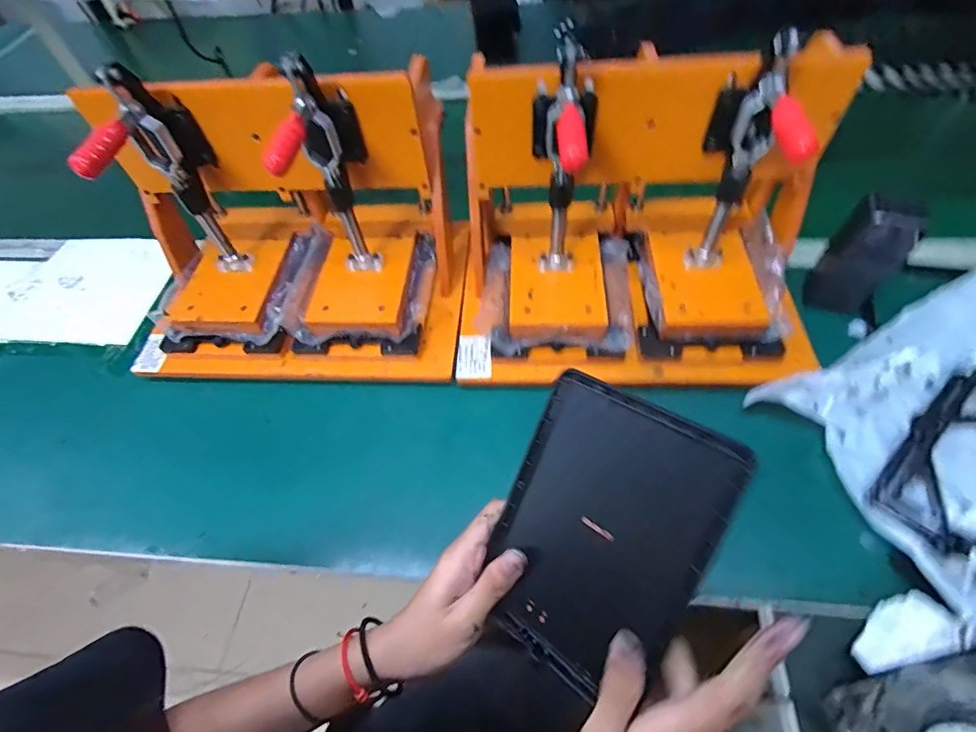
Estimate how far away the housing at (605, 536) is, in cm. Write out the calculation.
Opposite edges: (693, 420), (573, 691)
Physical size ≈ 17.1 cm
Apparent size = √((693 − 573)² + (691 − 420)²) = 296 px
Focal length ≈ 470 px
Depth = focal length × physical size / apparent size = 470 × 17.1 / 296 = 27.2 cm
